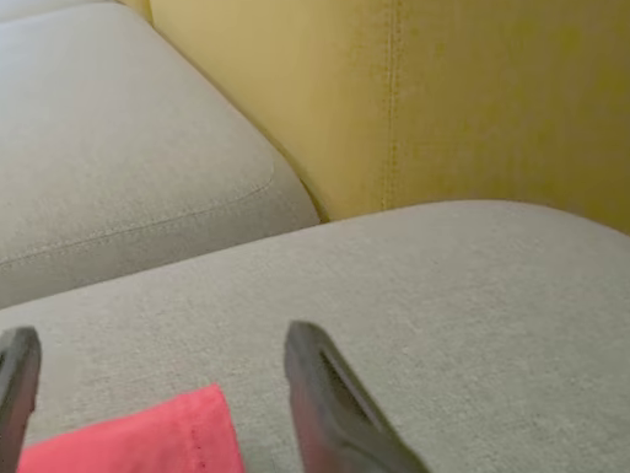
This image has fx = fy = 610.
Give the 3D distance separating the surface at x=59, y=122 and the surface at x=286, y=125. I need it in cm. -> about 24.0 cm
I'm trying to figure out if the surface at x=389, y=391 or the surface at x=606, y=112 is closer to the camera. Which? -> the surface at x=389, y=391
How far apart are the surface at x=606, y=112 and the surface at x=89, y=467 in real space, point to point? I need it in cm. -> about 47.7 cm
